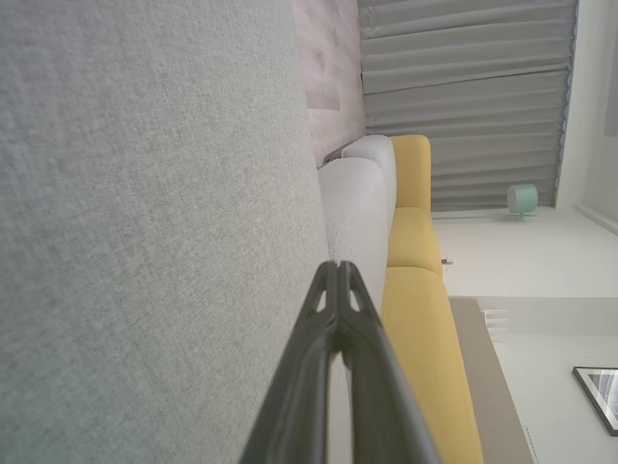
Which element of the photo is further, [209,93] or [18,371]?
[209,93]

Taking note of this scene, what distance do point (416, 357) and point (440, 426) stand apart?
0.879 ft

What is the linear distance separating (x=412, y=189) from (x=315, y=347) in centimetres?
289.3

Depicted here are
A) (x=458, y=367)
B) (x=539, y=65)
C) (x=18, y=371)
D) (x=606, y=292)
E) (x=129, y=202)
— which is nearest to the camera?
(x=18, y=371)

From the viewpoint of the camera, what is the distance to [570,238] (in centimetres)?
252.8

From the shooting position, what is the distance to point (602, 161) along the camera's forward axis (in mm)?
2718

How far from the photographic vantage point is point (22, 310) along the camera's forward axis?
9.5 centimetres

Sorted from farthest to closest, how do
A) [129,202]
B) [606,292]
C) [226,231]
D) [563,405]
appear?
[606,292]
[563,405]
[226,231]
[129,202]

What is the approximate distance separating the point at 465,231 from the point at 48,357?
3292mm

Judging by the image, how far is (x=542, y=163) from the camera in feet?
10.215

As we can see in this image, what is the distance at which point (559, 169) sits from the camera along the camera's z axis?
3014mm

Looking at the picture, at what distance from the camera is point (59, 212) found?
0.106 metres

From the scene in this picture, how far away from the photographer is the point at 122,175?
12.7 cm

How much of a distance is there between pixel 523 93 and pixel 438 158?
1.010 meters

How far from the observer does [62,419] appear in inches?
4.06

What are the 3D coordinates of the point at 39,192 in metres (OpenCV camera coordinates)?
(-0.083, -0.012, 0.101)

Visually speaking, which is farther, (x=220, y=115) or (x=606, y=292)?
(x=606, y=292)

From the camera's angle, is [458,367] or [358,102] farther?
[358,102]

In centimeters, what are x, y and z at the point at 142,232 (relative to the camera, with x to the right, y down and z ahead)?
(-6.8, 0.0, 13.4)

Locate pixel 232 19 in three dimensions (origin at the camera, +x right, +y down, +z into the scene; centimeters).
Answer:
(-4.9, -13.6, 21.0)

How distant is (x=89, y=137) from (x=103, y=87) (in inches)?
0.82

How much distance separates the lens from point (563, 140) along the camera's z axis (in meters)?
2.909

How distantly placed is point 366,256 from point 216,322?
0.724 meters
